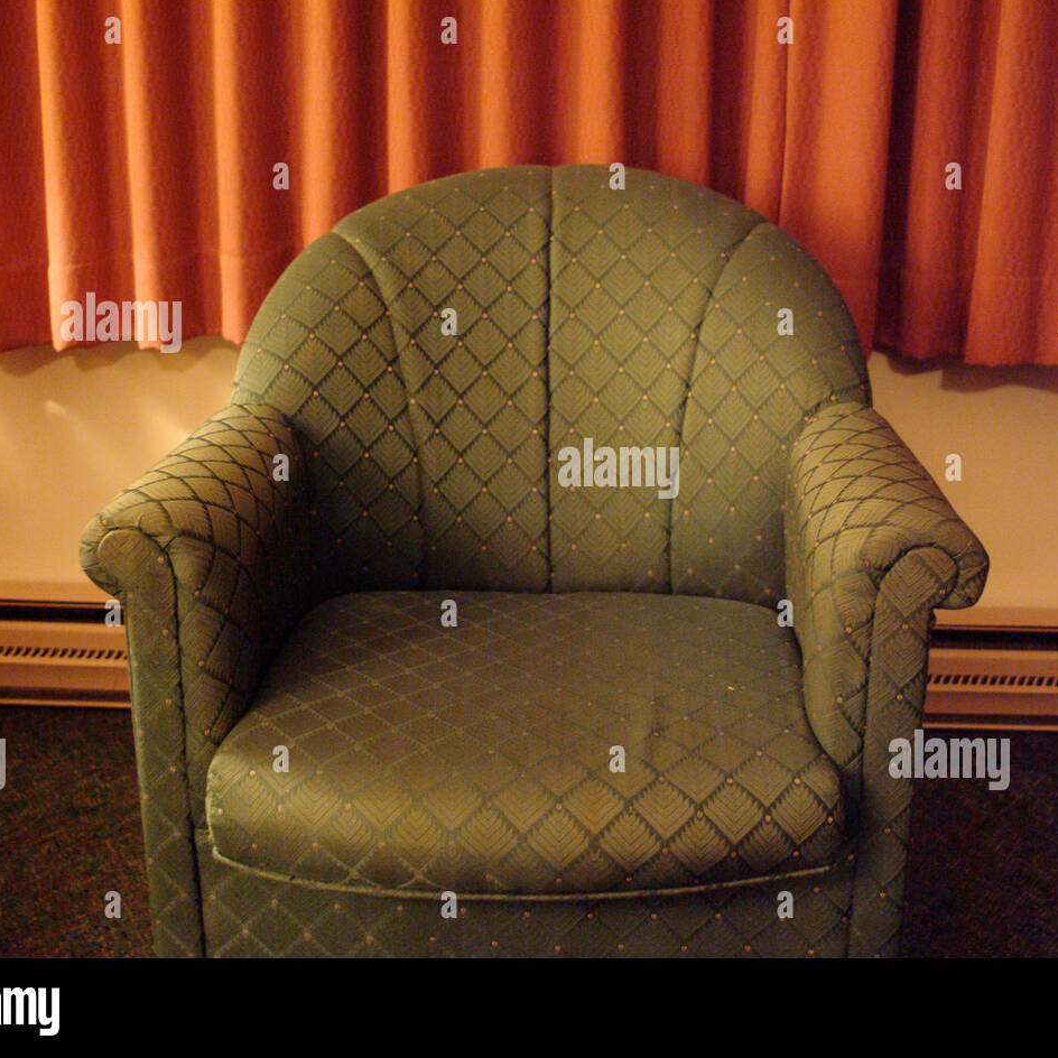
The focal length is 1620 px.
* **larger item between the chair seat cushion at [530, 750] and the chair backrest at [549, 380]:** chair backrest
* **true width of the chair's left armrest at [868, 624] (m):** 0.16
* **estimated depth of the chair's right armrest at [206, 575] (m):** 1.36
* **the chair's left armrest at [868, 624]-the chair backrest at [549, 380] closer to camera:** chair's left armrest
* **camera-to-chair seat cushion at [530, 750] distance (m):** 1.34
